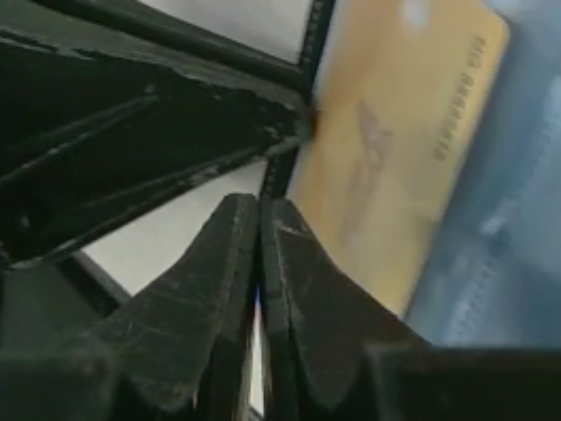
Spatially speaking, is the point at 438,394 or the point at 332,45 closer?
the point at 438,394

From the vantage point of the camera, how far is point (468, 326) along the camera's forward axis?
160 millimetres

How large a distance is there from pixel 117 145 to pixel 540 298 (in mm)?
98

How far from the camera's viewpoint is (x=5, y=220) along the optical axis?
194 millimetres

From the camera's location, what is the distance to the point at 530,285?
14.7 cm

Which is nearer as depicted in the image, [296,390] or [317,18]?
[296,390]

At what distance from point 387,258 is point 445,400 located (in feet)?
0.47

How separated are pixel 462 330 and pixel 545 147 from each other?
4.0 centimetres

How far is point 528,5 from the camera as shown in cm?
13.8

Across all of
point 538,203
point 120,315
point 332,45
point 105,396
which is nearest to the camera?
point 105,396

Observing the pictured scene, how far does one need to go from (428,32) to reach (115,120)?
0.07 m

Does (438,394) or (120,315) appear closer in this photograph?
(438,394)

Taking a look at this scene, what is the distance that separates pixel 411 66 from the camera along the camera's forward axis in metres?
0.17

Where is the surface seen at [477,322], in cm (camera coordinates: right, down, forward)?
(3.6, 2.0, 15.8)

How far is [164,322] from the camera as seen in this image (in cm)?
8.9

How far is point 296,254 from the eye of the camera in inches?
4.41

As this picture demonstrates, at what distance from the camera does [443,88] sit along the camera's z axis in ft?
0.51

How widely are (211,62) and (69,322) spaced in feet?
0.66

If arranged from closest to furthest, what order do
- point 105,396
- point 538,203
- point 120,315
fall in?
1. point 105,396
2. point 120,315
3. point 538,203

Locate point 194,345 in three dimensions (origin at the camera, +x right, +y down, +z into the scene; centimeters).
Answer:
(-0.8, 1.3, 8.2)

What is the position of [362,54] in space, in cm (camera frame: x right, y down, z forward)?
(1.8, -3.4, 18.0)

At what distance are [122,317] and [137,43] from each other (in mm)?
108

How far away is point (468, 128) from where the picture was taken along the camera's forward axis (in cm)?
15.1
